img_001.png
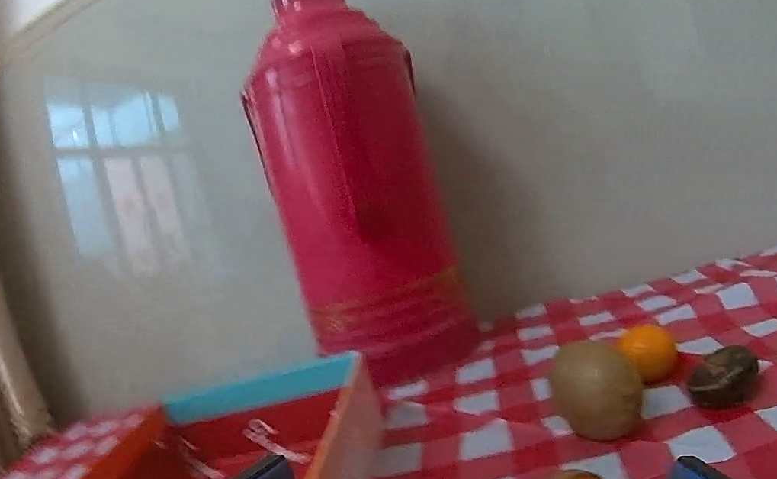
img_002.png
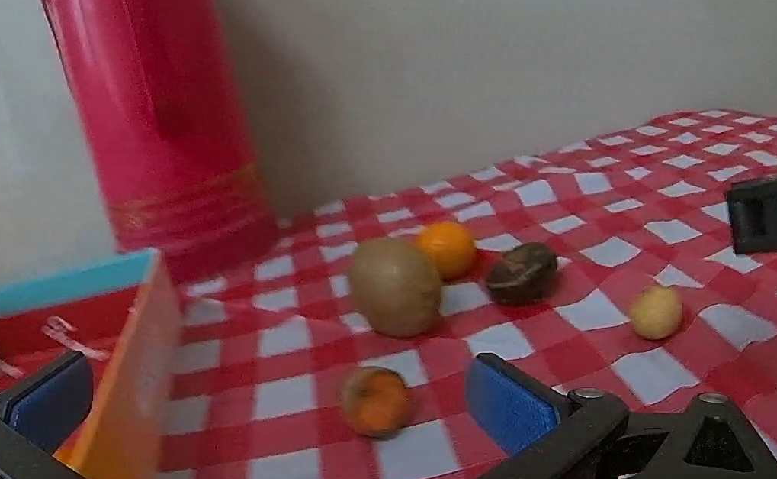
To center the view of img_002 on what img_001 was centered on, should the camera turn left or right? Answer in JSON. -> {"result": "left"}
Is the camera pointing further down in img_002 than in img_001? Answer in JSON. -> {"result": "yes"}
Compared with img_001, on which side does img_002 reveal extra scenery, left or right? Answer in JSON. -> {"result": "right"}
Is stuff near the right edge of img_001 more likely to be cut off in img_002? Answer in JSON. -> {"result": "no"}
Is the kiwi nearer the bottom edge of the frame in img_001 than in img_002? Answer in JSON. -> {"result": "yes"}
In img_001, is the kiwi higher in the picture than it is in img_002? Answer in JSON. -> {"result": "no"}
